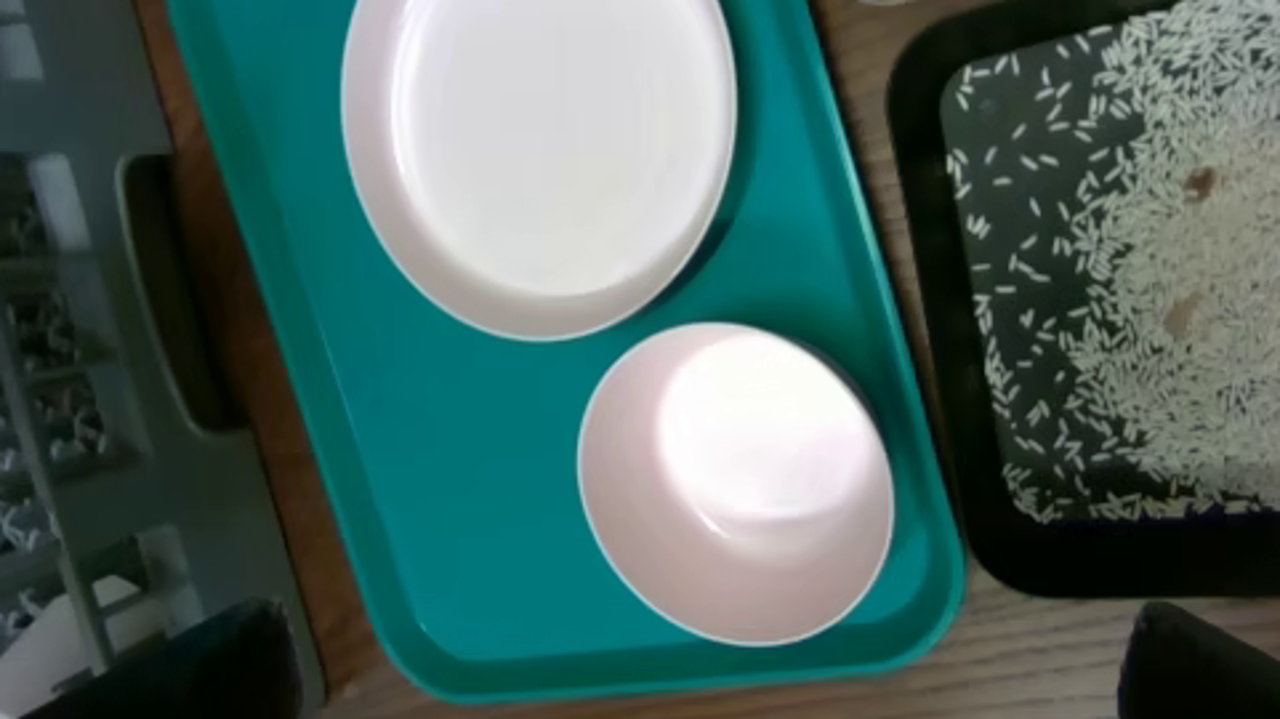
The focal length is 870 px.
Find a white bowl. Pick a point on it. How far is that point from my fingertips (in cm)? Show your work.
Where the fingertips would meet: at (704, 649), depth ≈ 9.5 cm
White bowl: at (733, 467), depth ≈ 35.6 cm
Ahead = object depth − fingertip depth = 35.6 − 9.5 = 26.1 cm
Right of the fingertips ≈ 1.1 cm
Down from the fingertips ≈ 2.1 cm
Straight-line distance = √(ahead² + right² + down²) = √(26.1² + 1.1² + 2.1²) = 26.2 cm
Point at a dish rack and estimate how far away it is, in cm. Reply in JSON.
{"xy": [70, 478], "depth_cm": 39.5}
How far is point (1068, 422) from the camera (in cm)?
30.2
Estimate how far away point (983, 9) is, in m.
0.280
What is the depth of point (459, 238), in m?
0.386
